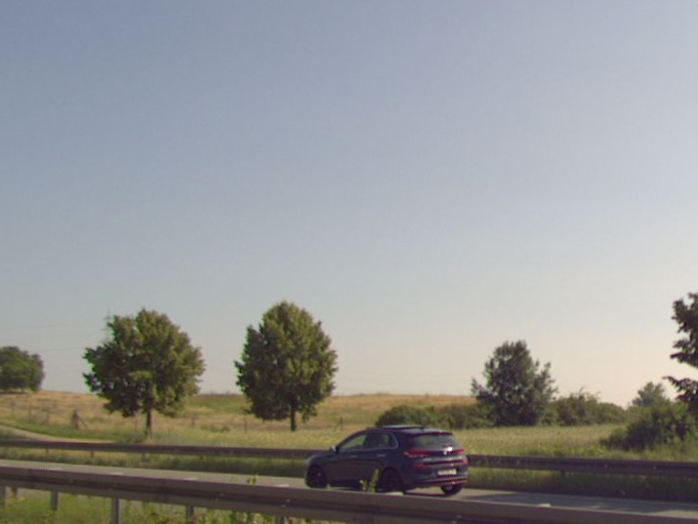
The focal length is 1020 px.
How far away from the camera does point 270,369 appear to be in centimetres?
6906

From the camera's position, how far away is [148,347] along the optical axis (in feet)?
208

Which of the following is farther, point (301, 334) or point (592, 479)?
point (301, 334)

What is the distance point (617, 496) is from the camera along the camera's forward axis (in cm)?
2008

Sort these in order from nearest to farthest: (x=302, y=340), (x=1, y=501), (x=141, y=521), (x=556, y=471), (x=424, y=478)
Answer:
(x=141, y=521) < (x=1, y=501) < (x=424, y=478) < (x=556, y=471) < (x=302, y=340)

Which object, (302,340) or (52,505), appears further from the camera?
(302,340)

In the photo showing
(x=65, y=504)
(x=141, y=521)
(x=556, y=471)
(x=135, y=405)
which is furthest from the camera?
(x=135, y=405)

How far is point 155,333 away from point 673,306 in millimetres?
45046

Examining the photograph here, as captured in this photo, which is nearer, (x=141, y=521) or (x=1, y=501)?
(x=141, y=521)

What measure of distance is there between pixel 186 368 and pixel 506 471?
46.7 metres

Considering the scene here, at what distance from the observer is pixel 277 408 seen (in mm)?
68816

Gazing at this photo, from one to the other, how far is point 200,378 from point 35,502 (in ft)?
159

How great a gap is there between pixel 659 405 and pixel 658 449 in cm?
243

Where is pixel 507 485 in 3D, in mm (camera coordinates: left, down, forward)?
(-2955, 4093, 19067)

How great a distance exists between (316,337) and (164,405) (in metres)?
13.5

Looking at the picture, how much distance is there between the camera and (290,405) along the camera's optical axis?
234ft

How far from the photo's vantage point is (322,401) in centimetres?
6956

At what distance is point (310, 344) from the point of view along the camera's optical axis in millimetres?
71047

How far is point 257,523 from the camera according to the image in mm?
11949

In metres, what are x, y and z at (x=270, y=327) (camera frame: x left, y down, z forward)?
(4.95, 4.25, 70.46)

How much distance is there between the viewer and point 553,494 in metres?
21.6

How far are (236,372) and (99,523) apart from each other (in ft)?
187

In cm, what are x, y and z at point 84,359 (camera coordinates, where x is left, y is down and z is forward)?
(1479, 566, 6398)
